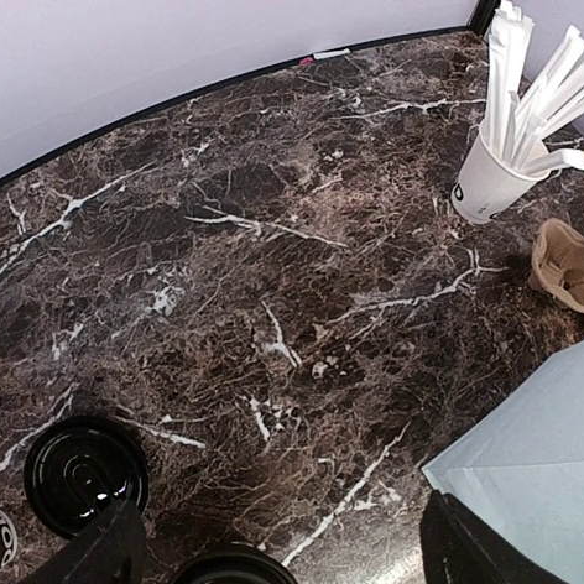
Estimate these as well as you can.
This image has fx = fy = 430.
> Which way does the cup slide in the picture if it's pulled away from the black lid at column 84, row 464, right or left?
Right.
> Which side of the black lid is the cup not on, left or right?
Left.
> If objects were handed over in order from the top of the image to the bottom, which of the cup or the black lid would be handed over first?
The cup.
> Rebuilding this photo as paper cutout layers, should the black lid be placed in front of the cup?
Yes.
